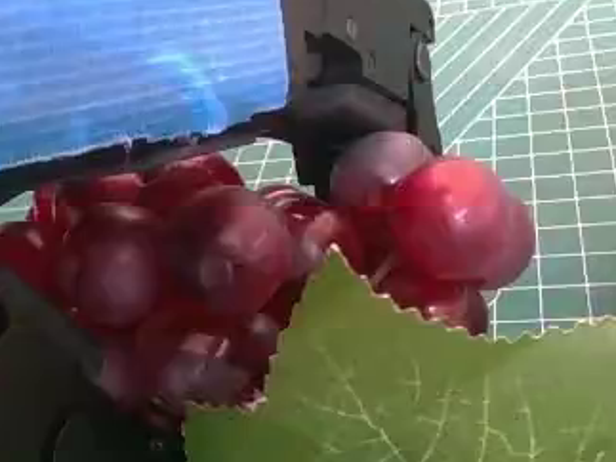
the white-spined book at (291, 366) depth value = white-spined book not found
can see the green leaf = yes
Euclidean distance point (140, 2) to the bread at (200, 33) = not in the image
